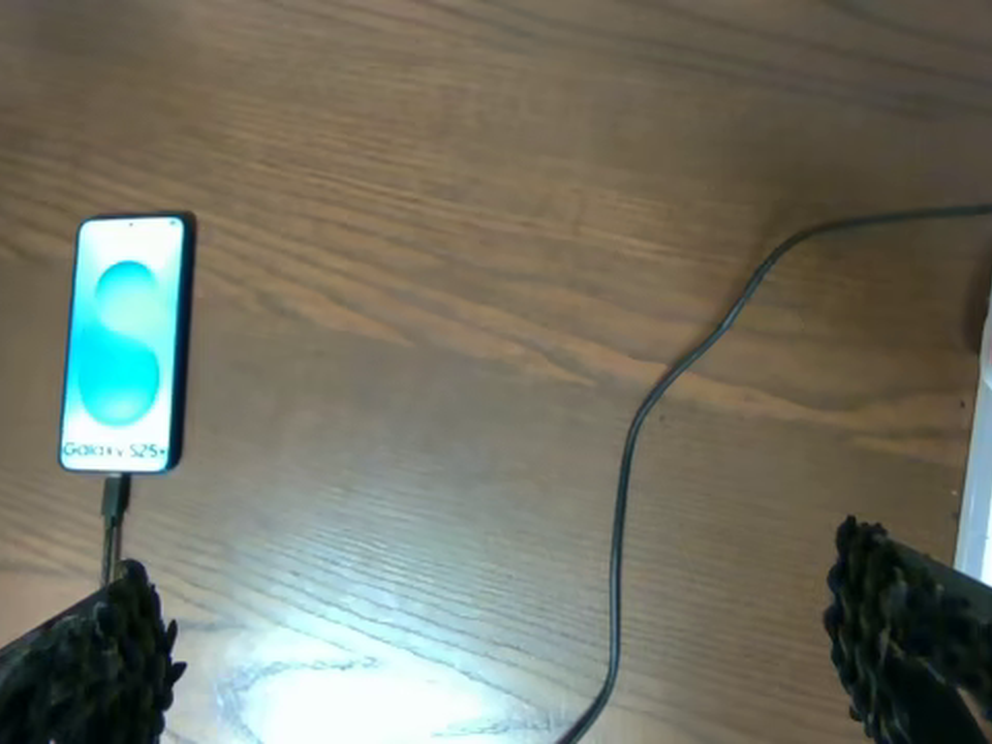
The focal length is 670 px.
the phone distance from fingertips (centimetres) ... 38.3
